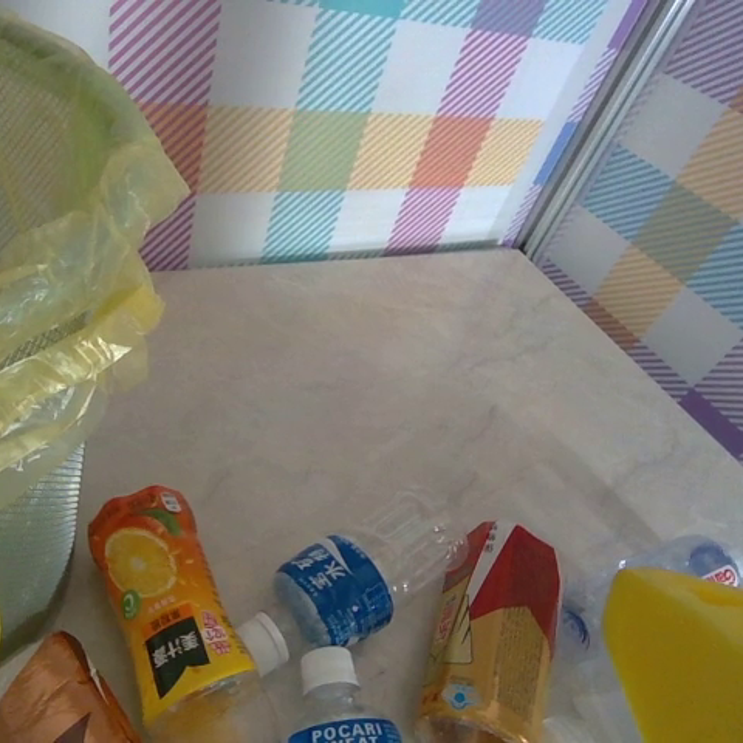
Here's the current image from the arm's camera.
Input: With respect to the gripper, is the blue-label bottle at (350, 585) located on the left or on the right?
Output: Right!
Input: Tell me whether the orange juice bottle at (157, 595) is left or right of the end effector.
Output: From what I can see, left.
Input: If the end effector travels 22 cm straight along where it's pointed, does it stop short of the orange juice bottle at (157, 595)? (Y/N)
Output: N
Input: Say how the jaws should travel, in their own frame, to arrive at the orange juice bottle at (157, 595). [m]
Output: It's 0.075 m left, 0.179 m down and 0.174 m forward in the gripper's frame.
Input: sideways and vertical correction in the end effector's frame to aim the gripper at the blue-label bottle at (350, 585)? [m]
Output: The in-plane displacement from the gripper axis to the blue-label bottle at (350, 585) amounts to 0.033 m right and 0.195 m down.
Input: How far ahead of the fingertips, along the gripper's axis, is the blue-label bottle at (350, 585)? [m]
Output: Around 0.197 m forward.
